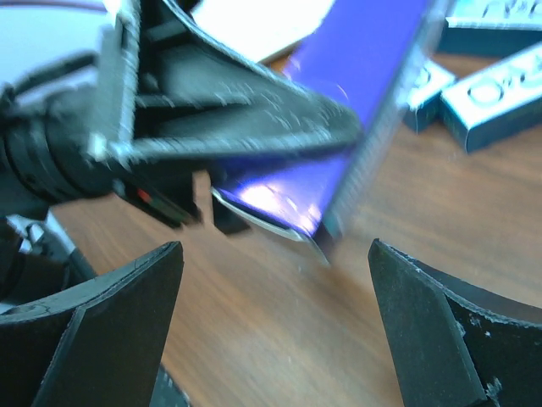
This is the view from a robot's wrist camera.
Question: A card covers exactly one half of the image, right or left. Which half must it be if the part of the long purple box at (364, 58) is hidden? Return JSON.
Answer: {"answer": "right"}

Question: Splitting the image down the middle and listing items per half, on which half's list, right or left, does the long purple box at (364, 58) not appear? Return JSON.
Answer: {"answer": "left"}

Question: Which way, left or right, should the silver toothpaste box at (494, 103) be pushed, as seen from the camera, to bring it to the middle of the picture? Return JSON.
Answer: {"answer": "left"}

